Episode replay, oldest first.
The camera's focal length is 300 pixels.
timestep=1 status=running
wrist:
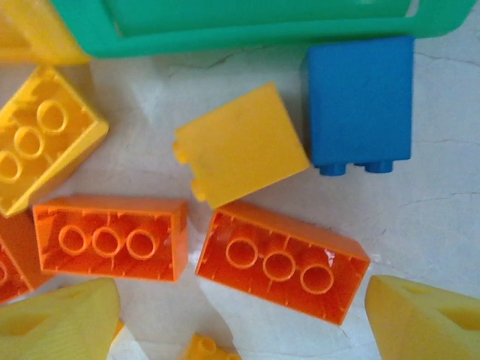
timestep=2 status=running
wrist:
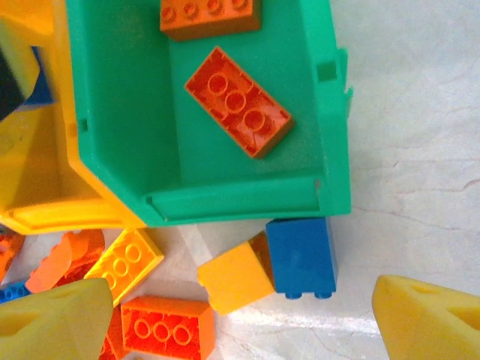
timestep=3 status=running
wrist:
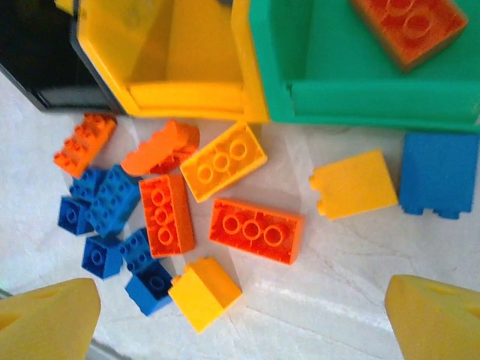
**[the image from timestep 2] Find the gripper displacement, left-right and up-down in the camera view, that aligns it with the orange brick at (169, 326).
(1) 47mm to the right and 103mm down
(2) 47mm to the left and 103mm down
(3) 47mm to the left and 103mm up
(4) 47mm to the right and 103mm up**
(2) 47mm to the left and 103mm down

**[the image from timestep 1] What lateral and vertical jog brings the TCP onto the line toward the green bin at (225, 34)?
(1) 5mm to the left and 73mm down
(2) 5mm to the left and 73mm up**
(2) 5mm to the left and 73mm up

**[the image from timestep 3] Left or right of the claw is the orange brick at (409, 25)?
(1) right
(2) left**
(1) right

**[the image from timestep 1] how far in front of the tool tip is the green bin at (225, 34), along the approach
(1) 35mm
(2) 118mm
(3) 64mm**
(1) 35mm

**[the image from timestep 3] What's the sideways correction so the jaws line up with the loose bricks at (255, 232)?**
11mm to the right

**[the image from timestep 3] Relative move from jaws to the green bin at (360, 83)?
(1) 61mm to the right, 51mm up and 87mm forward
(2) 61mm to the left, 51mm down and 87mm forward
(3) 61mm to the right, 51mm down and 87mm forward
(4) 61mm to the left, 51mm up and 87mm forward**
(1) 61mm to the right, 51mm up and 87mm forward

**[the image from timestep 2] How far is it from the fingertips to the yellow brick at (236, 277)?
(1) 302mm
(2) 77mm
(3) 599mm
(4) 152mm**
(2) 77mm

